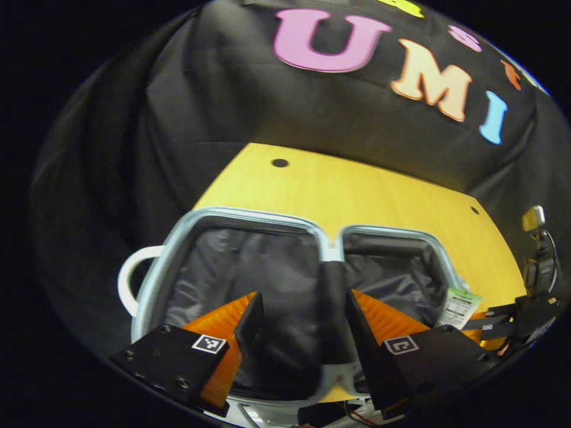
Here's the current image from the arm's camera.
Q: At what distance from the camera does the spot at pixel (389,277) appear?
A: 0.28 meters
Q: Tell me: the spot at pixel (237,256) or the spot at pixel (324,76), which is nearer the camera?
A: the spot at pixel (237,256)
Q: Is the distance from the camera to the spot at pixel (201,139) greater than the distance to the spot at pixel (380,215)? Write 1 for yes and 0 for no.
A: 1
